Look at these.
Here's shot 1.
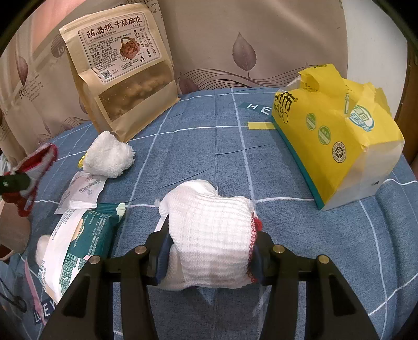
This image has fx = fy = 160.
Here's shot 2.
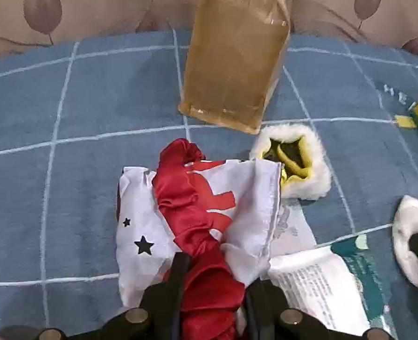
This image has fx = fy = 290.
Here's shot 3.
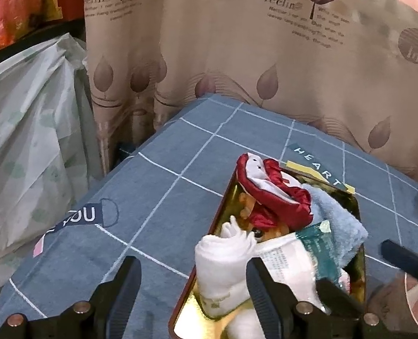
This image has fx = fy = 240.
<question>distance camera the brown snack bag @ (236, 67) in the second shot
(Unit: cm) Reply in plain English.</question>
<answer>That's 21 cm.</answer>
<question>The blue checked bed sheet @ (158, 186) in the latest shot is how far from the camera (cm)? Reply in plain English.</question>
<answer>I'd say 31 cm.</answer>
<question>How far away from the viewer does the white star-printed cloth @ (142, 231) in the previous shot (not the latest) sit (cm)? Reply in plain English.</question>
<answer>About 12 cm.</answer>
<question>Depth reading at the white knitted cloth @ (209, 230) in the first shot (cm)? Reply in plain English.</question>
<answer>About 9 cm.</answer>
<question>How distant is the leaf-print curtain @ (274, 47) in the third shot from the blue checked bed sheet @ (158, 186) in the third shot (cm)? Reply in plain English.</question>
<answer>37 cm or so.</answer>
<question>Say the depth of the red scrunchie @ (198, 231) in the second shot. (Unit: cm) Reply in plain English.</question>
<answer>Estimated at 12 cm.</answer>
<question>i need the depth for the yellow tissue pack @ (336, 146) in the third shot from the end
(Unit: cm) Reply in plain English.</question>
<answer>About 9 cm.</answer>
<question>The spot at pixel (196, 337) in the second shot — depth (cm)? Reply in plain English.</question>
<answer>Roughly 8 cm.</answer>
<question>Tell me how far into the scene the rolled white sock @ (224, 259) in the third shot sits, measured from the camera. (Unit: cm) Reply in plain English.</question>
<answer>Close to 17 cm.</answer>
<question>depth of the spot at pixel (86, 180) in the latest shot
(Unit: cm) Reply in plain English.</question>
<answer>73 cm from the camera.</answer>
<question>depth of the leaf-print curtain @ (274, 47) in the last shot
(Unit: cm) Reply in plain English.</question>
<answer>43 cm, roughly.</answer>
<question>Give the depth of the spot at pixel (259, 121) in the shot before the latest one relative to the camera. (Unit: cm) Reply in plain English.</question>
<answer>Close to 25 cm.</answer>
